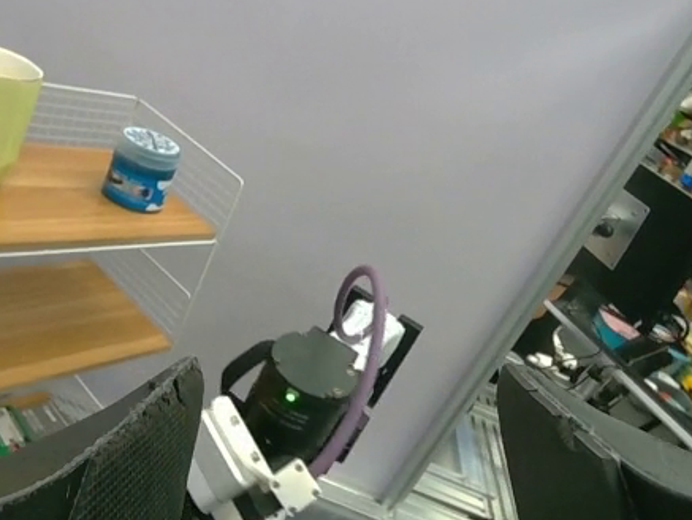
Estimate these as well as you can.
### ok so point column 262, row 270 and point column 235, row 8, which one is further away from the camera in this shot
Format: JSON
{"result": "point column 262, row 270"}

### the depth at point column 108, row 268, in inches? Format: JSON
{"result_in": 32.8}

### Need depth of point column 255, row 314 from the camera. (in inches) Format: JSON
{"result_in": 37.3}

